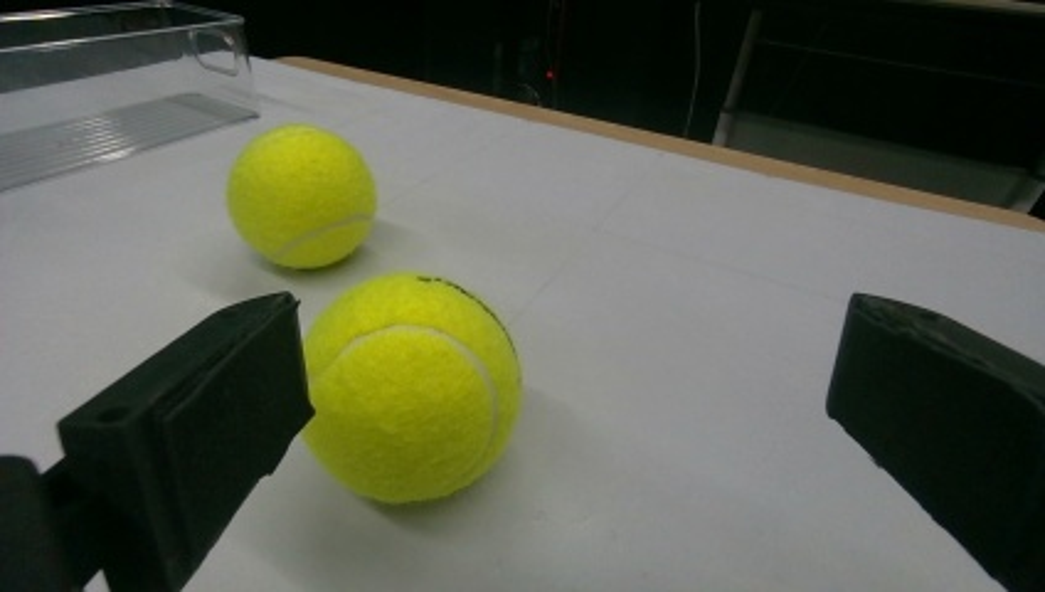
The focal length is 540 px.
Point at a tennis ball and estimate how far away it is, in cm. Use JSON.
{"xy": [412, 363], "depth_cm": 13.0}
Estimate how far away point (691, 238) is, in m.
0.309
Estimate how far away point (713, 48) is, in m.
1.460
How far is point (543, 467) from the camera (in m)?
0.179
